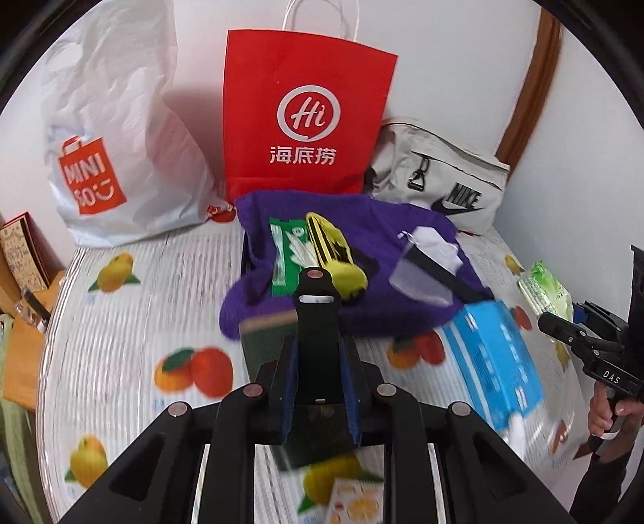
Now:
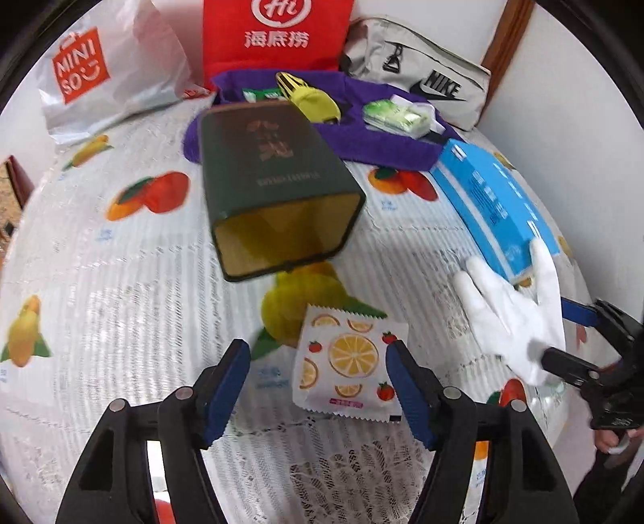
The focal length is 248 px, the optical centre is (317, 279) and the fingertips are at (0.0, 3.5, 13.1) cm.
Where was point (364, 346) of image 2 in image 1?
[370, 504]
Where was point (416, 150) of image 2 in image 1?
[434, 315]
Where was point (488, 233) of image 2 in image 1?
[481, 396]
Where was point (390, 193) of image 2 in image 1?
[404, 368]
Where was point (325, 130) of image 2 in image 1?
[353, 319]
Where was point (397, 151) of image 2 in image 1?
[416, 319]
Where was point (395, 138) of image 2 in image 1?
[416, 309]
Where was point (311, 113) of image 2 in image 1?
[341, 287]
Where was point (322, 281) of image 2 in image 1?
[344, 460]
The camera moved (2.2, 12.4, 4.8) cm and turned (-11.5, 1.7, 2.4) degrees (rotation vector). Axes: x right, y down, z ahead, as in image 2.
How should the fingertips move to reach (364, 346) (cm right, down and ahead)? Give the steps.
Same point in image 1: (370, 504)
Lens distortion: too large to triangulate
Depth by eye ≈ 13.9 cm
Right of the camera ≈ 2.7 cm
Down from the camera ≈ 3.9 cm
Offset = (right, down, depth) − fingertips = (2.7, 3.9, 13.9) − (0.0, 3.5, 13.1) = (2.7, 0.4, 0.8) cm
Between the fingers? maybe
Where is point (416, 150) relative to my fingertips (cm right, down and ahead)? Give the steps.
Same point in image 1: (434, 315)
Lens distortion: too large to triangulate
Depth by eye ≈ 22.4 cm
Right of the camera ≈ 10.6 cm
Down from the camera ≈ -13.9 cm
Offset = (right, down, depth) − fingertips = (10.6, -13.9, 22.4) − (0.0, 3.5, 13.1) = (10.6, -17.4, 9.3) cm
Between the fingers? no
